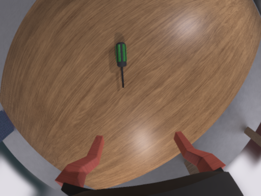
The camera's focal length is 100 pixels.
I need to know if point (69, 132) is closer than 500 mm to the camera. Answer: Yes.
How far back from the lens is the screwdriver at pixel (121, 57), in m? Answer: 0.175
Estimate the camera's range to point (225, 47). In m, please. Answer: 0.183
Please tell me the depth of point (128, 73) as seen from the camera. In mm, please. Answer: 203
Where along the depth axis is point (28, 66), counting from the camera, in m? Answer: 0.176
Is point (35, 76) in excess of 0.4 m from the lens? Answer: No.
